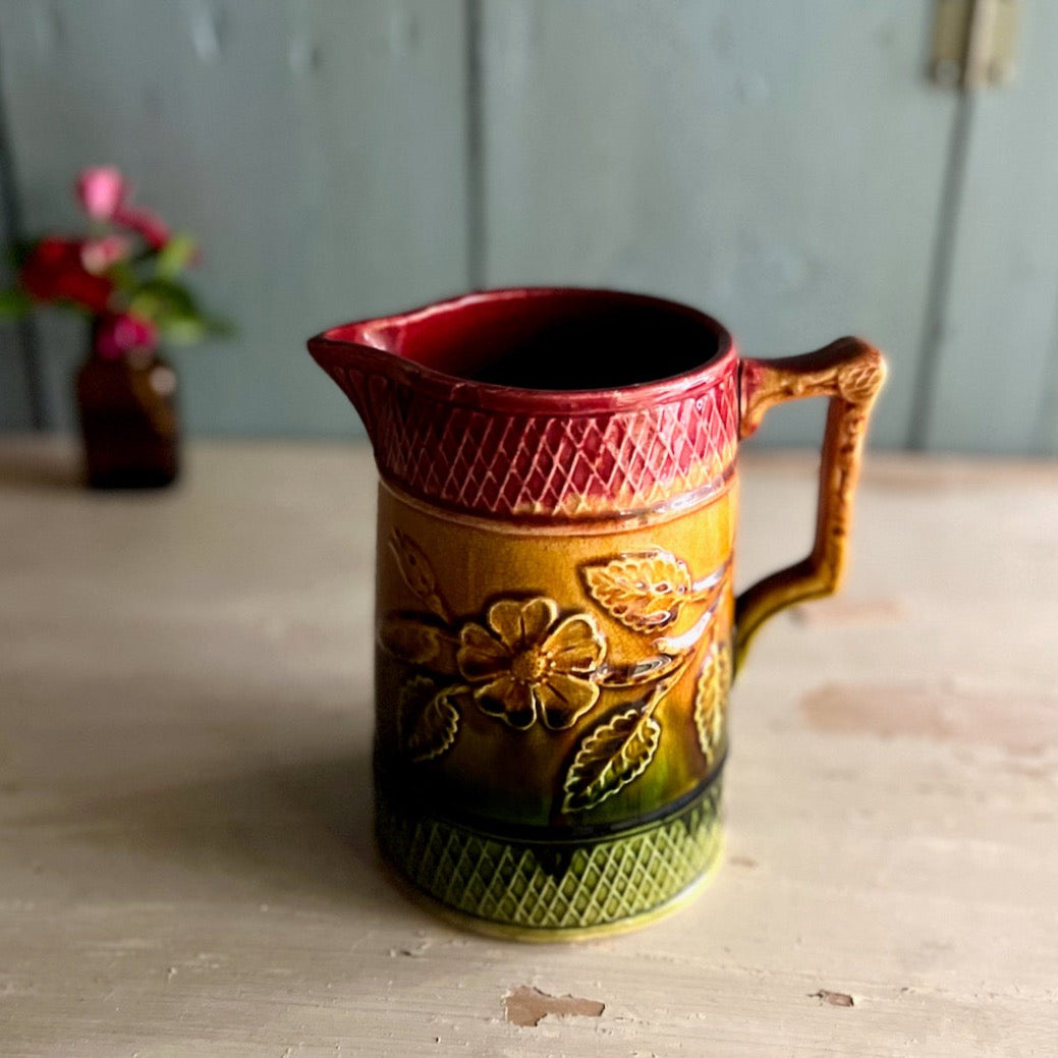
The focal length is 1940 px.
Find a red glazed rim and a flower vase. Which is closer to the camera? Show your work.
Red glazed rim: pixel (517, 395), depth ≈ 53.7 cm
Flower vase: pixel (129, 421), depth ≈ 89.8 cm
Depths: 53.7 < 89.8
Closer to the camera: red glazed rim
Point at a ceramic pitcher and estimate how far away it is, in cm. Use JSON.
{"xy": [568, 591], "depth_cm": 55.4}
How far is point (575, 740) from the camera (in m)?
0.569
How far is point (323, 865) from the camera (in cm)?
62.8
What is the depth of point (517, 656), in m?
0.558
